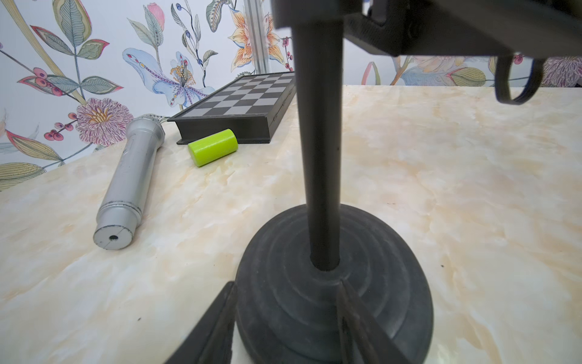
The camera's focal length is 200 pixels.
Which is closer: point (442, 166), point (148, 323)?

Point (148, 323)

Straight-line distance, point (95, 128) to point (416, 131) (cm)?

54.0 cm

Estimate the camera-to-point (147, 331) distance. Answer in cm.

11.9 cm

